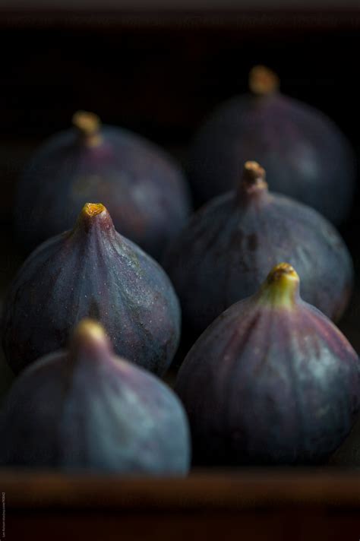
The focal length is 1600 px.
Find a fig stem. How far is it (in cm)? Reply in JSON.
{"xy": [280, 287], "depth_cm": 36.9}
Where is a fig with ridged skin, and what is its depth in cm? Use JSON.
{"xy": [254, 250], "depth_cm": 43.5}
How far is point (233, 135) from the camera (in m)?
0.526
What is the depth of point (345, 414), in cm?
37.5
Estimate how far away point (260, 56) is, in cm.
56.7
